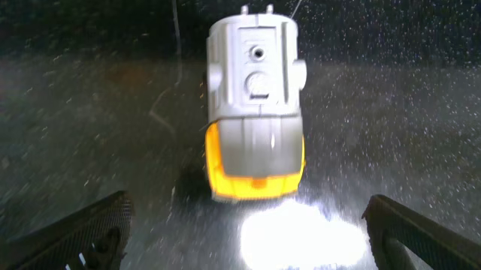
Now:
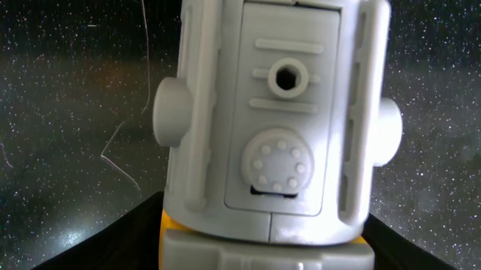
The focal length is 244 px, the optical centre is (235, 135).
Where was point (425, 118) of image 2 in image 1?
[345, 88]
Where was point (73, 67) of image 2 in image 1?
[132, 60]
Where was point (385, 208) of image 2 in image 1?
[324, 141]
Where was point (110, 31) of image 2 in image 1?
[155, 39]
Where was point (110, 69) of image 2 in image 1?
[155, 61]
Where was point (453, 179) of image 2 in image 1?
[363, 123]
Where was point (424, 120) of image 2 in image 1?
[344, 88]
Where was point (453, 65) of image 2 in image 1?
[359, 56]
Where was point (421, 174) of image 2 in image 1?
[344, 121]
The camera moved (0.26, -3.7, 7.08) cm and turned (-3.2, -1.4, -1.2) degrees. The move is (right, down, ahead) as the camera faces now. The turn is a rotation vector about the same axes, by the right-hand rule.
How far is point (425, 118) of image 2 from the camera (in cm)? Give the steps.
Match in image 1: (345, 88)
Lens distortion: small
Without the rotation = (345, 88) rotated by (3.2, 1.4, 1.2) degrees = (355, 76)
Parallax in x = 355 - 425 = -70 px
Pixels from centre = 355 - 235 = 120 px
Depth = (focal length * move right - pixels from centre * move ahead) / parallax = (244 * 0.26 - 120 * 7.08) / (-70) = (63.44 - 849.6) / (-70) = -786.16 / (-70) = 11.2 cm
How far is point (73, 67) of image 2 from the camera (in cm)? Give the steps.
Match in image 1: (132, 60)
Lens distortion: small
Without the rotation = (132, 60) rotated by (3.2, 1.4, 1.2) degrees = (139, 44)
Parallax in x = 139 - 73 = 66 px
Pixels from centre = 139 - 235 = -96 px
Depth = (focal length * move right - pixels from centre * move ahead) / parallax = (244 * 0.26 - (-96) * 7.08) / 66 = (63.44 - (-679.68)) / 66 = 743.12 / 66 = 11.3 cm
